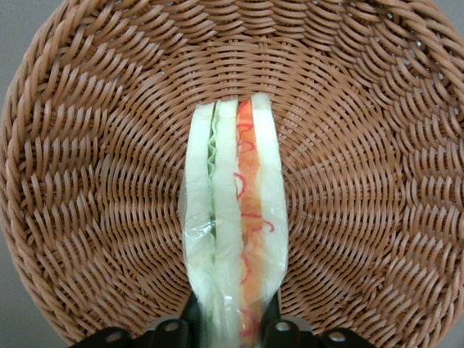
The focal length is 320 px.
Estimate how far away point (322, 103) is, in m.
0.209
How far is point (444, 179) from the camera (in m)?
0.193
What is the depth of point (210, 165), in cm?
14.8
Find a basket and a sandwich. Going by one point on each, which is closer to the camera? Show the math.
Basket: pixel (388, 164), depth ≈ 21.8 cm
Sandwich: pixel (234, 237), depth ≈ 13.7 cm
Depths: 13.7 < 21.8
Answer: sandwich
